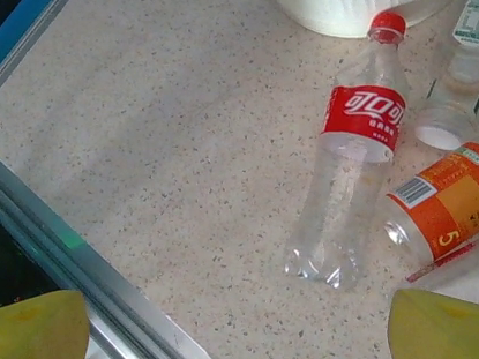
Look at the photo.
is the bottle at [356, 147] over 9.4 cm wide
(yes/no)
no

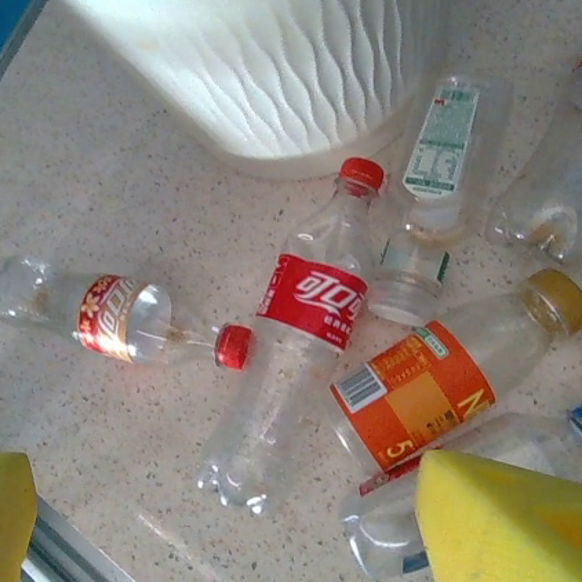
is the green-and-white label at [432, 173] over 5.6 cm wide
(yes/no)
no

